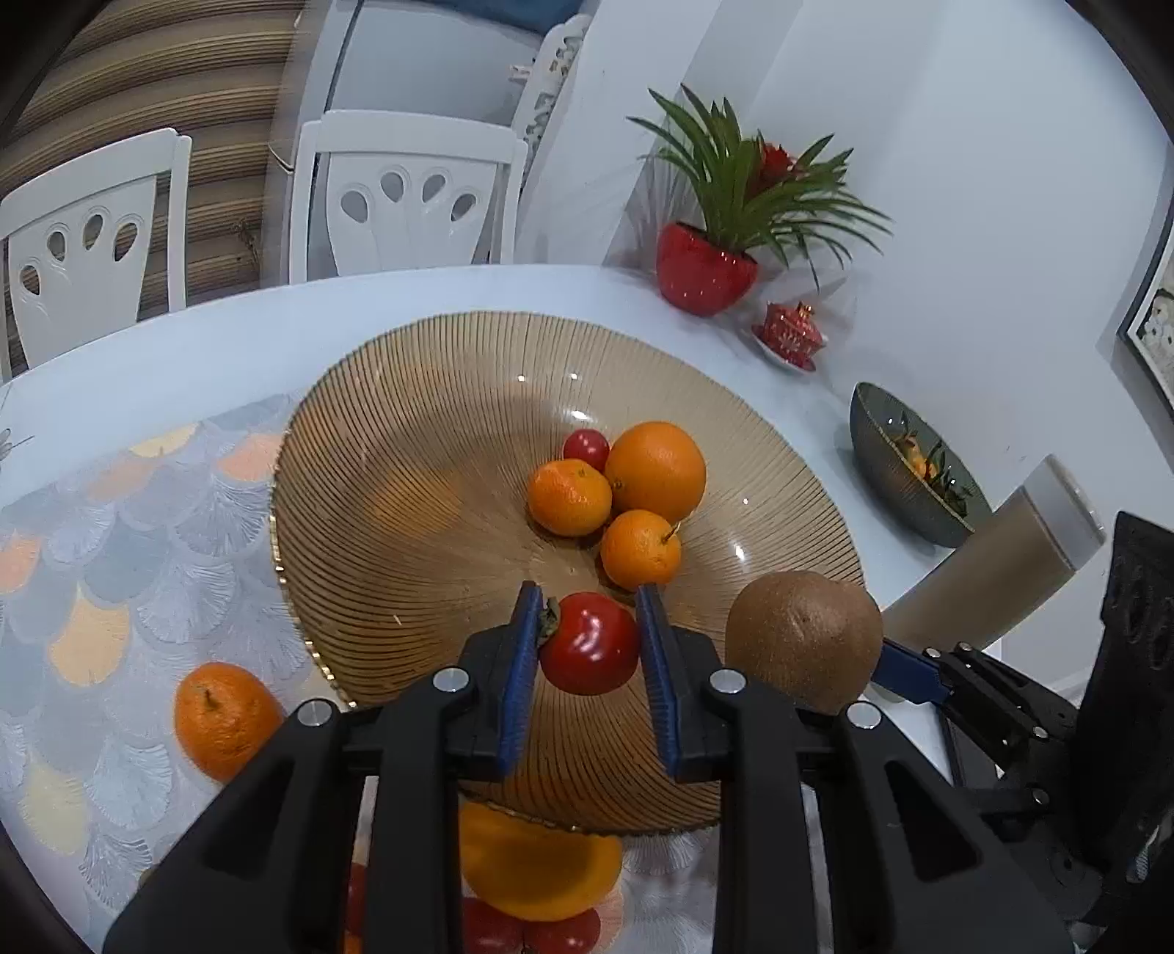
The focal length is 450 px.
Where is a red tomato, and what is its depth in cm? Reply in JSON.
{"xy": [593, 650], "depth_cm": 10.7}
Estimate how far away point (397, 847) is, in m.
0.04
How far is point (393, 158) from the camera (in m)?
0.47
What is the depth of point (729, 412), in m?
0.28
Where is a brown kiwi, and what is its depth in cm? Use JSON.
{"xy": [808, 634], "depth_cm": 11.5}
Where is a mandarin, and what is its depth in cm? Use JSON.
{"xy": [654, 468], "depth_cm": 22.9}
